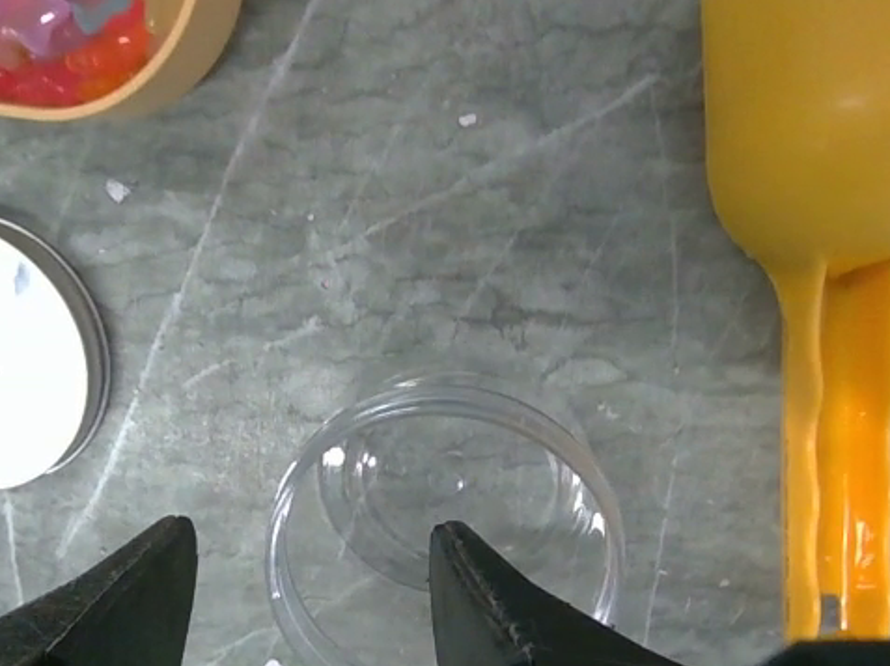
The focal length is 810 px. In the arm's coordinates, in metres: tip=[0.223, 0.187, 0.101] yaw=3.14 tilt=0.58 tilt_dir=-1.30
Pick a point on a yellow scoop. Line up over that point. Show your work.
Yellow scoop: at (864, 81)
Going straight down, the gripper lands at: (381, 398)
Gap right in the picture ≈ 0.102 m
Gap up in the picture ≈ 0.082 m
Picture right, in the arm's axes = (cos(yaw), sin(yaw)) = (cos(3.14), sin(3.14)) = (-1.000, 0.002)
Picture up, in the arm's axes = (-sin(yaw), cos(yaw)) = (-0.002, -1.000)
Move = gap right * picture right + gap up * picture up = 0.102 * (-1.000, 0.002) + 0.082 * (-0.002, -1.000) = (-0.102, -0.082) m
New position = tip + move = (0.223, 0.187) + (-0.102, -0.082) = (0.121, 0.105) m
Distance to move = sqrt((-0.102)^2 + (-0.082)^2) = 0.131 m
Already lined up (within 0.02 m)? 0.131 >= 0.02, so no
